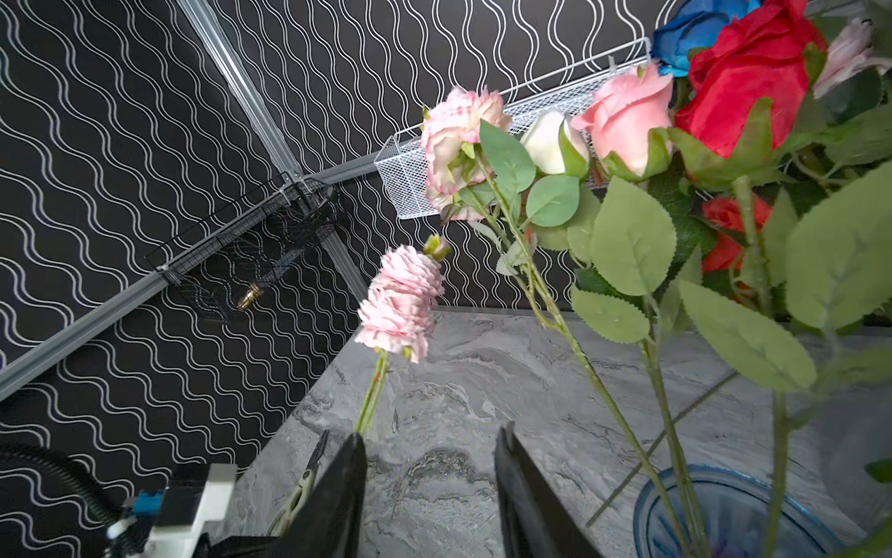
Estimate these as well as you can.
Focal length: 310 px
need the TCP aimed at the pink bloom at [630, 107], camera frame up or down?
Up

From the tips of the fingers, how far forward along the approach axis is the pink bloom at [630, 107]?
130 mm

What advance is still needed to bring the fingertips level with the vase at [732, 494]?
56 mm

You're looking through the wrist camera. How would you move to aim straight at the vase at [732, 494]?
Right: 199 mm, down: 125 mm

By how much, and which way, is the pink bloom at [630, 107] off to the side of the gripper?
Right: 114 mm

